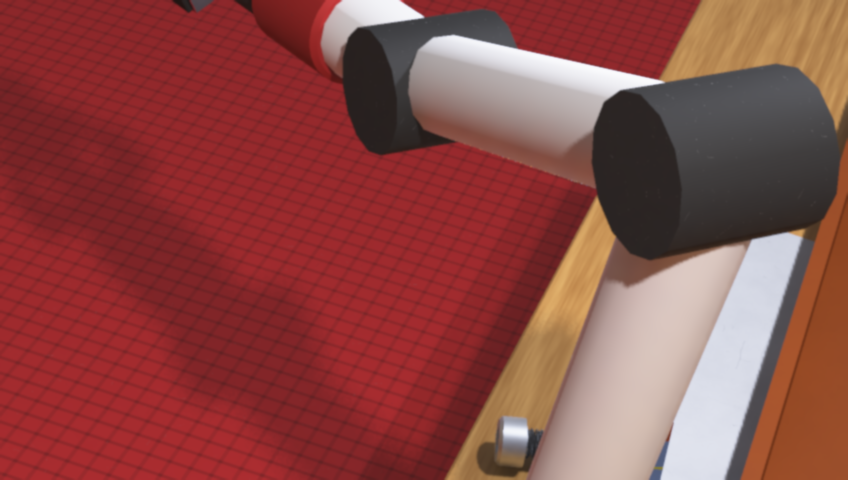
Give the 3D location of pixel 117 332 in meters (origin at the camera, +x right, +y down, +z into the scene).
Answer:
(-0.337, 0.102, 2.568)

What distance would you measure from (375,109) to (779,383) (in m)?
0.367

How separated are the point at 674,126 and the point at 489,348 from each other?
5.723ft

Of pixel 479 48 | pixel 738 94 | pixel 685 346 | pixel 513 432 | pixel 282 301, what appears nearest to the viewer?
pixel 738 94

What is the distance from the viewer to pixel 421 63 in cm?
117.9

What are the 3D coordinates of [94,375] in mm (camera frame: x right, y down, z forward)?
(-353, 145, 2505)

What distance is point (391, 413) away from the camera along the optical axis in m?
2.512

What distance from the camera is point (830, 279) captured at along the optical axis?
1656 millimetres

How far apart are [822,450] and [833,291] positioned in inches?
6.95

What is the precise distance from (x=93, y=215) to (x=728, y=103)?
6.255 ft

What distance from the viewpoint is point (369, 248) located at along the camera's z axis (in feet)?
9.017

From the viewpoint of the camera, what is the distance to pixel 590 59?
3.155 meters

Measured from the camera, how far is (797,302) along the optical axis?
150.7 cm

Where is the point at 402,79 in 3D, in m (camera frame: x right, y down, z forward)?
(-0.011, -0.081, 1.185)

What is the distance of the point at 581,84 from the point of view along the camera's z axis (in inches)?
39.72

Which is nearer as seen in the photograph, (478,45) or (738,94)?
(738,94)

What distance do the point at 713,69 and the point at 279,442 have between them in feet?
2.541

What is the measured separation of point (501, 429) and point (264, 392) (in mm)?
1095

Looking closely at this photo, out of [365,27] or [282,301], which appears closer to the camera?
[365,27]

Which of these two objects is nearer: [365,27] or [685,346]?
[685,346]

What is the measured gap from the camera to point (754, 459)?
54.15 inches

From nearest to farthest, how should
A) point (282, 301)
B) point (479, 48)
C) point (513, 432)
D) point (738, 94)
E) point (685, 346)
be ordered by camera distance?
point (738, 94), point (685, 346), point (479, 48), point (513, 432), point (282, 301)

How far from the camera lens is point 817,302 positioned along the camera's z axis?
5.355ft
